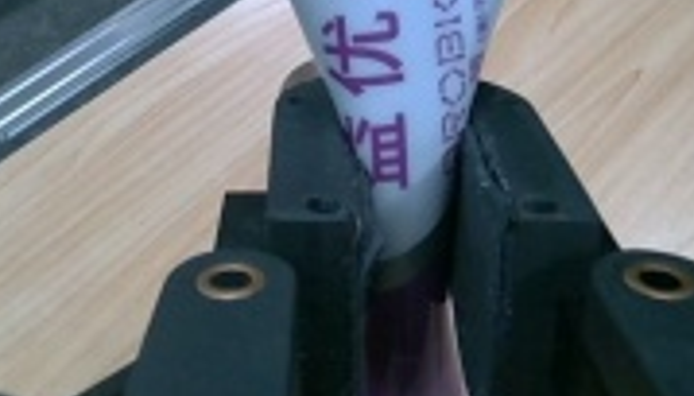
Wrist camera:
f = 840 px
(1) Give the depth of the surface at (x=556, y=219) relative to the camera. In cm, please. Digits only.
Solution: 7.9
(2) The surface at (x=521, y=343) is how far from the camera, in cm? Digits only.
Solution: 8.4
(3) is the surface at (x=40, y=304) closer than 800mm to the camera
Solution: Yes
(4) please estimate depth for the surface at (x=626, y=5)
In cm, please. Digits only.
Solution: 42.7
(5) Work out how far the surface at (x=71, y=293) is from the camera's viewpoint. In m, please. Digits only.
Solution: 0.362
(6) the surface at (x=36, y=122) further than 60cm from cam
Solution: Yes
